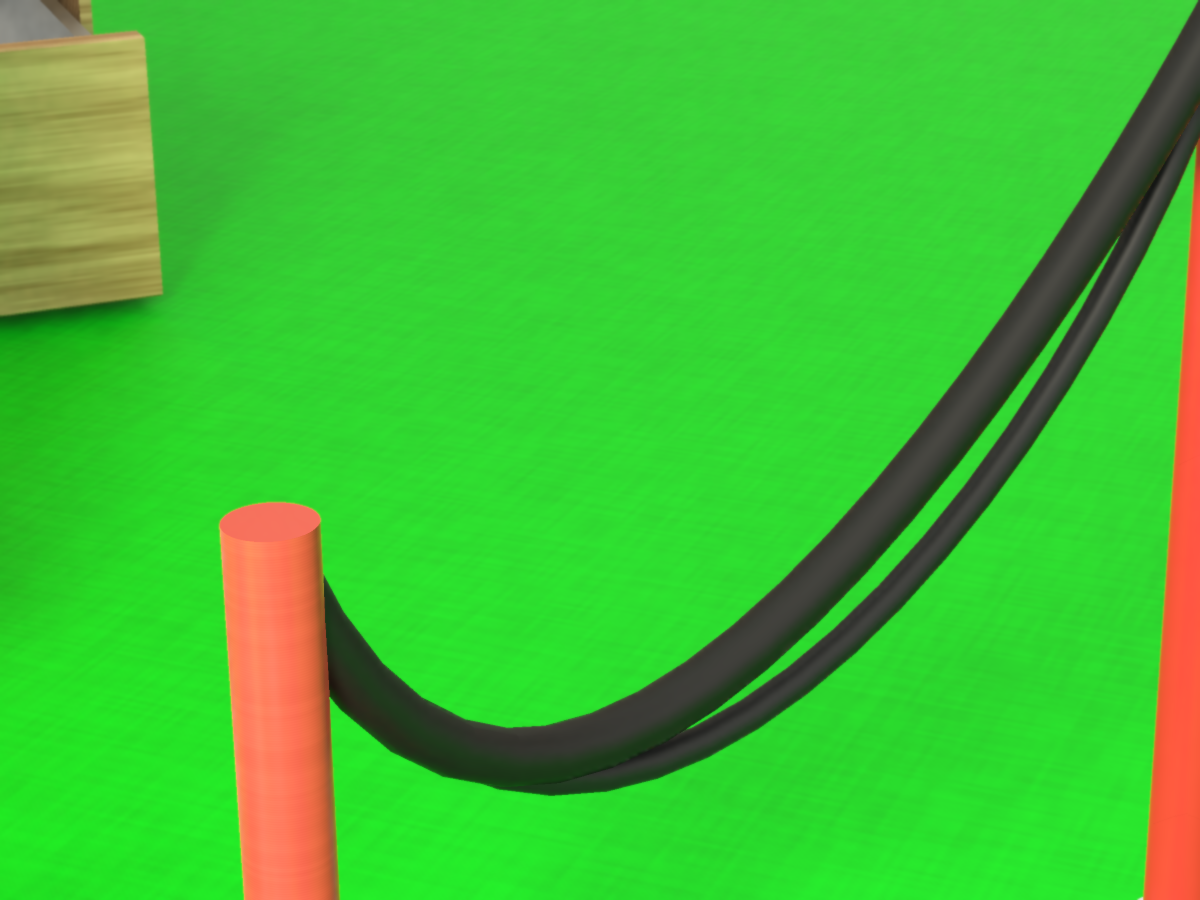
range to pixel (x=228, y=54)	173.1 centimeters
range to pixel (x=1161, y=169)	63.8 centimeters
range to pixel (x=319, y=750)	51.8 centimeters
